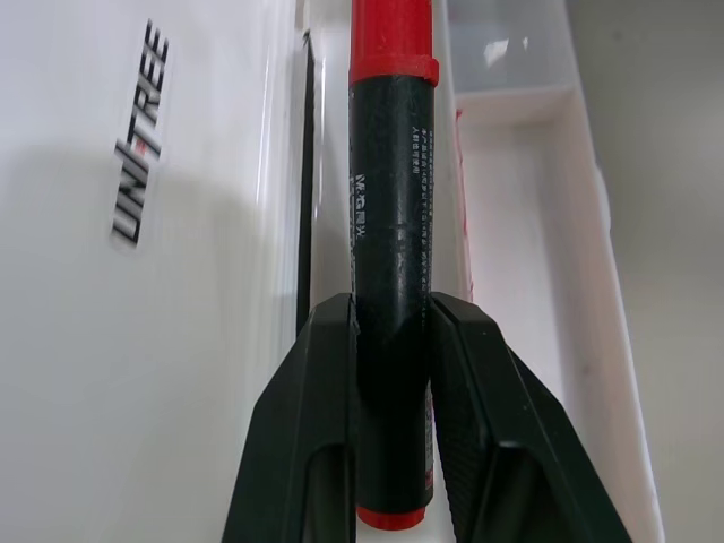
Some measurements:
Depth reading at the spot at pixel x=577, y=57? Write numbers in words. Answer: Fifteen centimetres
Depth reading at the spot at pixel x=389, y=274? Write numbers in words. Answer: Nine centimetres
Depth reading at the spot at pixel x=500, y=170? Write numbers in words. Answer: Fourteen centimetres
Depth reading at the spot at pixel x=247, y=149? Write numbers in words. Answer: Twelve centimetres
